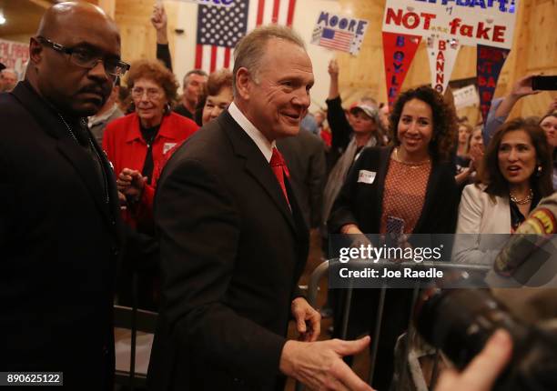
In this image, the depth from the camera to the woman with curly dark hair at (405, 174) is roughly 2.4 m.
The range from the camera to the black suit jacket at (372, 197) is 2.4 m.
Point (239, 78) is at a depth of 1.7 m.
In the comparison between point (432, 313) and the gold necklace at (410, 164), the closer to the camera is point (432, 313).
